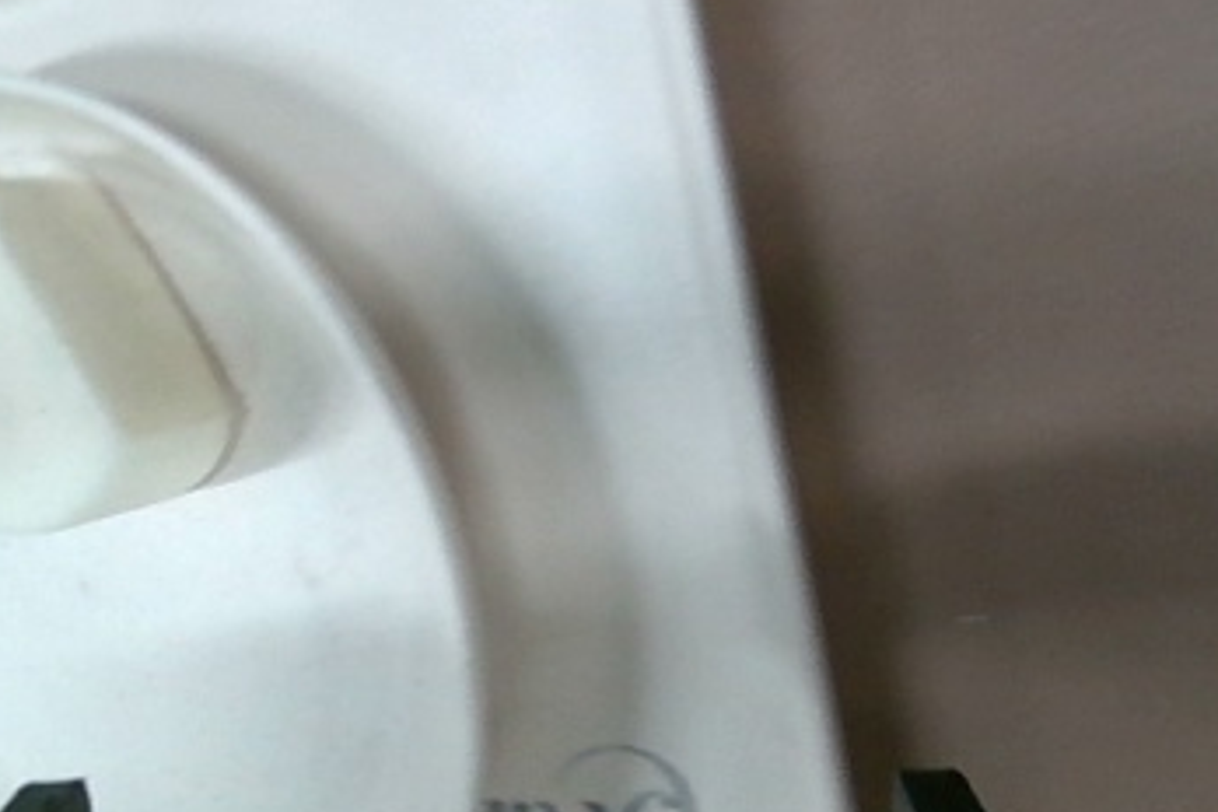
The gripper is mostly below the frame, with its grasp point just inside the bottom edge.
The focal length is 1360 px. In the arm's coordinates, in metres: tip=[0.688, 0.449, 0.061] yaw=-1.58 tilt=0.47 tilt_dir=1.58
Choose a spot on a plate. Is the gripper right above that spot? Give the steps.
Plate: at (239, 652)
Spot straight below the gripper: (679, 641)
Error right in the picture ~ -0.090 m
Error up in the picture ~ -0.017 m
Picture right, in the arm's axes = (cos(yaw), sin(yaw)) = (cos(-1.58), sin(-1.58)) = (-0.009, -1.000)
Picture up, in the arm's axes = (-sin(yaw), cos(yaw)) = (1.000, -0.009)
Move = error right * picture right + error up * picture up = -0.090 * (-0.009, -1.000) + (-0.017) * (1.000, -0.009) = (-0.016, 0.090) m
Target = tip + move = (0.688, 0.449) + (-0.016, 0.090) = (0.672, 0.539) m
Length of the move = sqrt((-0.016)**2 + 0.090**2) = 0.091 m
Lined up (within 0.02 m)? 0.091 >= 0.02, so no
